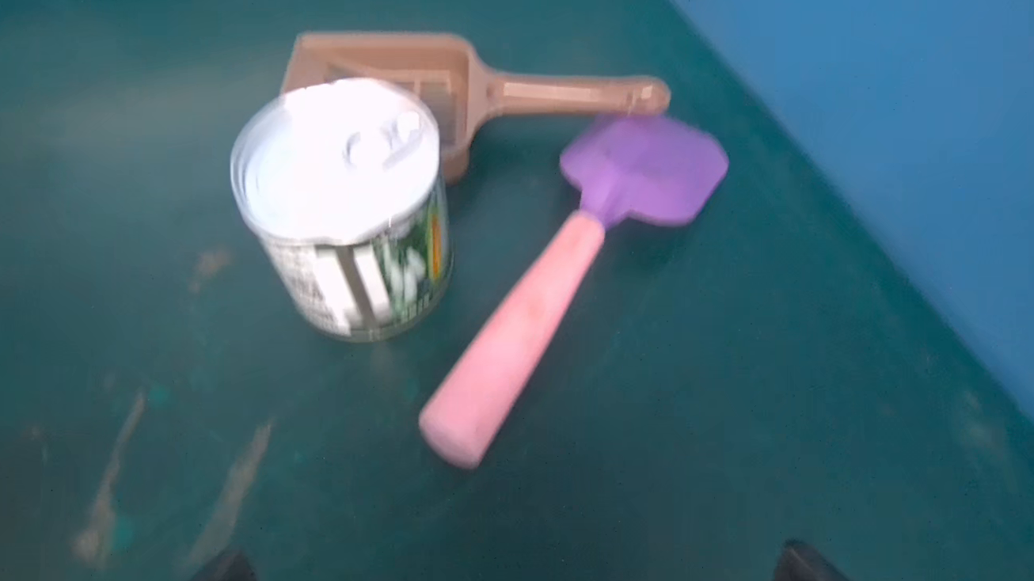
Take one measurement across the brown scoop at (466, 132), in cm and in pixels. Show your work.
Physical span ≈ 6.1 cm
Endpoints: (457, 179), (482, 63)
Span in the image = √((482 - 457)² + (179 - 63)²) = 119 px
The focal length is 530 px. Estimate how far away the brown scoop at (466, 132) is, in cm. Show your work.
Distance from the camera = focal length × physical span / span in the image = 530 × 6.1 / 119 = 27.2 cm
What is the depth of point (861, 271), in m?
0.257
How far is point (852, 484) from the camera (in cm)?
20.3
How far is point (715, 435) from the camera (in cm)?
21.2
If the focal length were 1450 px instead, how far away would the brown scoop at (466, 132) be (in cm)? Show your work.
Distance from the camera = focal length × physical span / span in the image = 1450 × 6.1 / 119 = 74.3 cm
